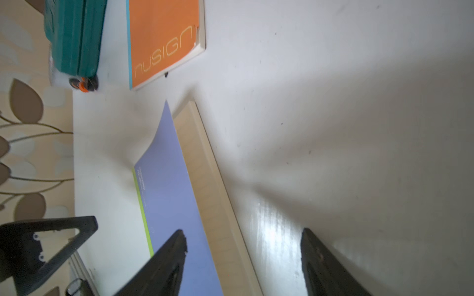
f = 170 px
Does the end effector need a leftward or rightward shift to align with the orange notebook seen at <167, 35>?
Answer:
left
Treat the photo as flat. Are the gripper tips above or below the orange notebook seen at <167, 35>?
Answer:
below
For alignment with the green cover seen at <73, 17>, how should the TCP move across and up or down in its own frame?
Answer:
0.288 m to the left, 0.145 m up
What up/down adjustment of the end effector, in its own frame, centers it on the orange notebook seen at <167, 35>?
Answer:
0.107 m up
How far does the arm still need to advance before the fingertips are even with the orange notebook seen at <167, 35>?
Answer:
approximately 0.136 m
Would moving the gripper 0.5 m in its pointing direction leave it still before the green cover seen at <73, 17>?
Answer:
no
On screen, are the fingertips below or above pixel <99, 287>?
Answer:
above
